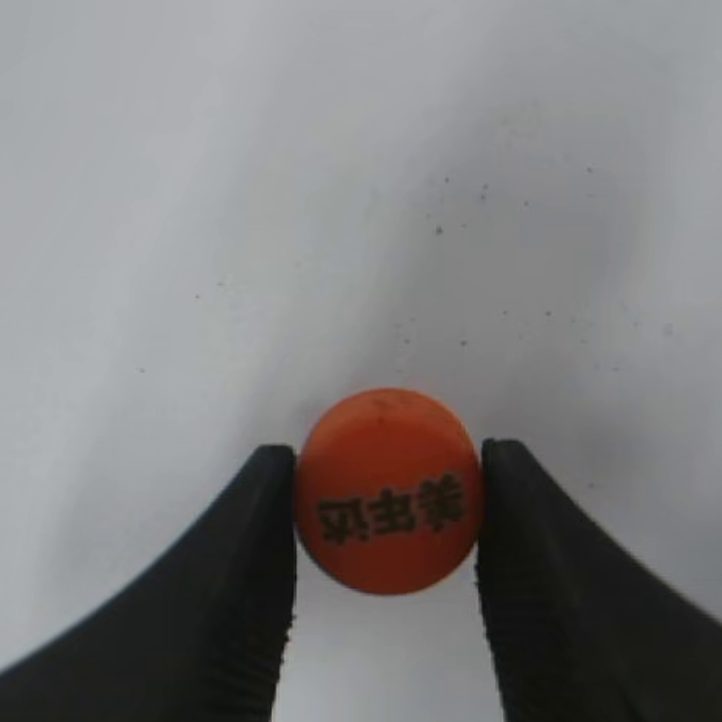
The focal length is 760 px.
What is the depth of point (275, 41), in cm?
14.2
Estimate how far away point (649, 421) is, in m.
0.14
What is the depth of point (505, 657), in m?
0.10
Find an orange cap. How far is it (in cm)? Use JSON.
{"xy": [387, 489], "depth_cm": 10.9}
